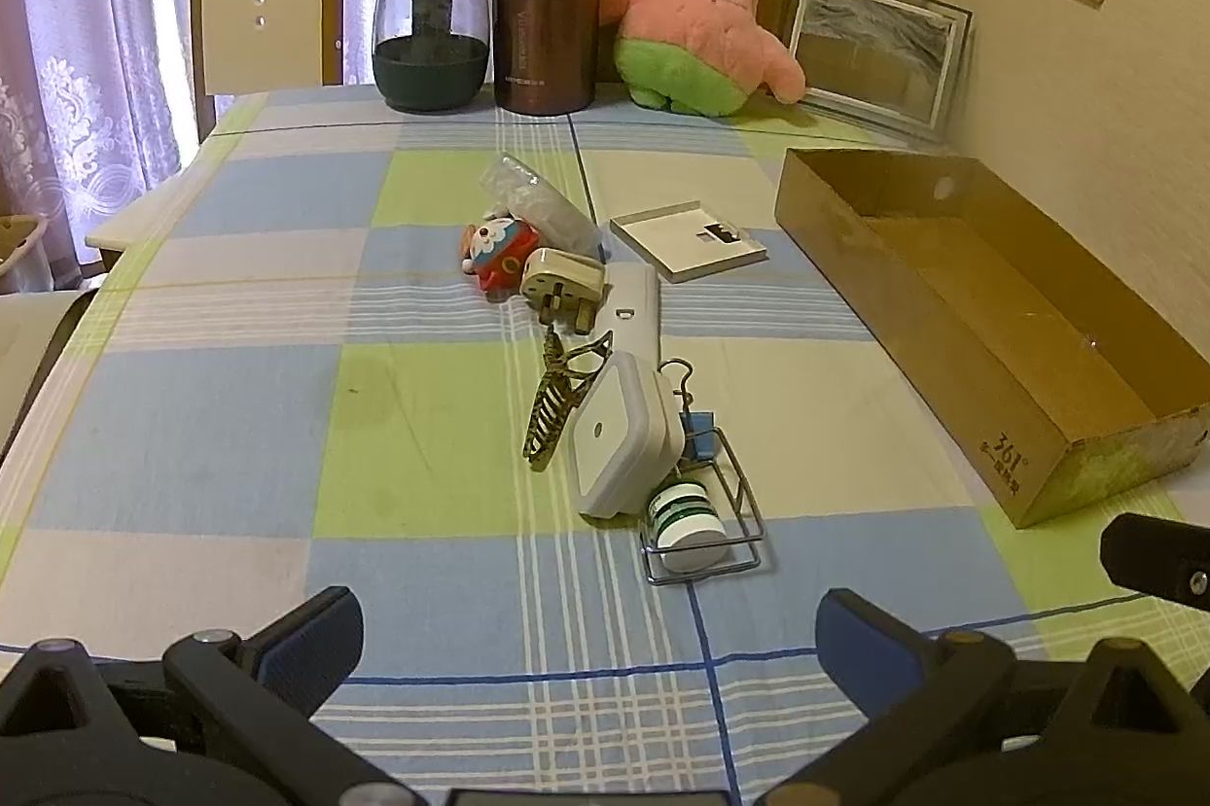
between the brown canister and the flat white box seen at 687,241 which is further from camera The brown canister.
between the pink star plush and the cardboard box seen at 1001,327 which is further from camera The pink star plush.
between the white remote and the green-and-white bottle which is further from camera The white remote.
between the red toy and the chair which is further from camera The chair.
